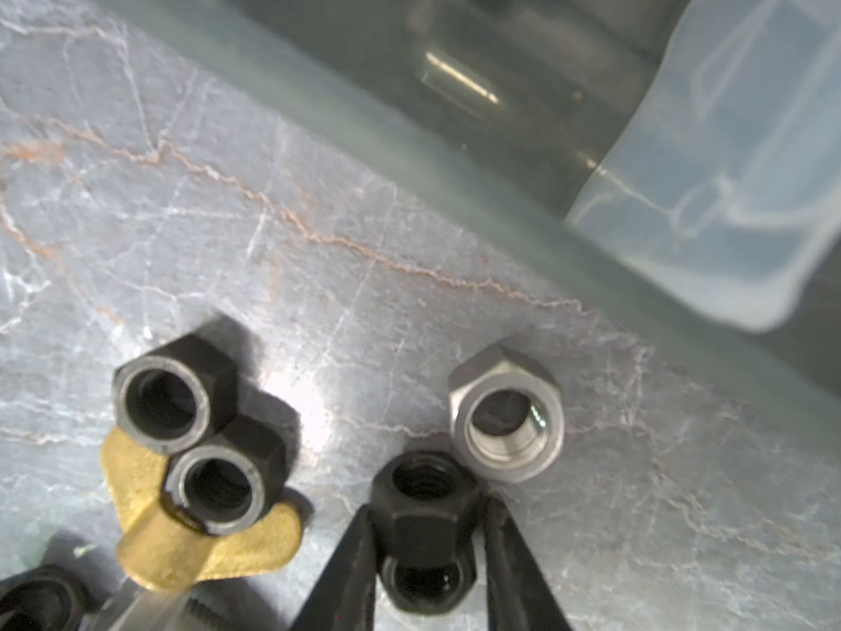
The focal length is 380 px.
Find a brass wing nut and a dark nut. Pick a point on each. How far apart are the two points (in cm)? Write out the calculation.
Brass wing nut: at (167, 554), depth ≈ 8.1 cm
Dark nut: at (424, 493), depth ≈ 9.0 cm
Offset in the image plane ≈ 5.5 cm
Depth offset = 9.0 − 8.1 = 0.9 cm
Straight-line distance = √(offset in the image plane² + depth offset²) = √(5.5² + 0.9²) = 5.6 cm
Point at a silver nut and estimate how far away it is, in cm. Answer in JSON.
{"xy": [507, 424], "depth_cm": 9.2}
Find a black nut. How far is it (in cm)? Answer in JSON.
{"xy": [24, 618], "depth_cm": 9.2}
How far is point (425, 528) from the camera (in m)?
0.083
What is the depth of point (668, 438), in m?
0.092
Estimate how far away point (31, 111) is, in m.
0.080
